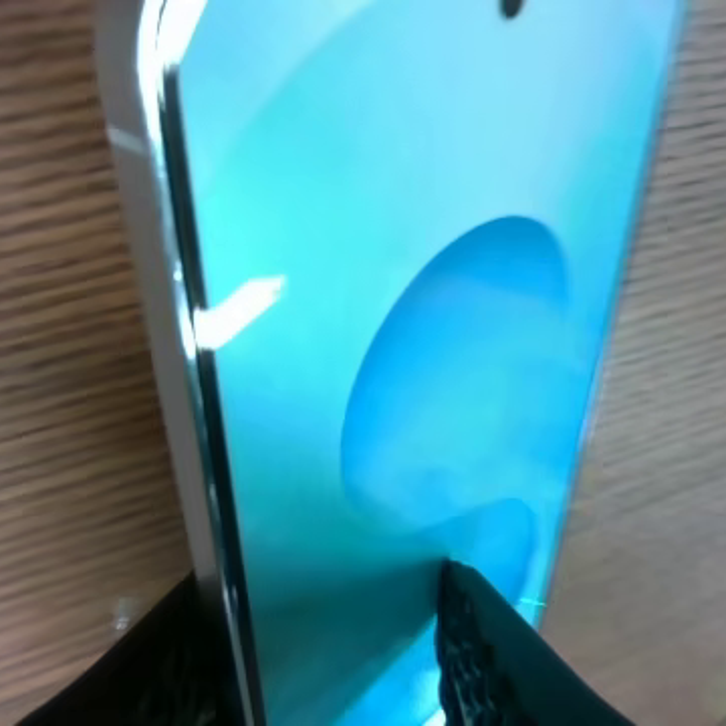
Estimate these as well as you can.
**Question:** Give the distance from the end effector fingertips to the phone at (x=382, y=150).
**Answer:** 62 millimetres

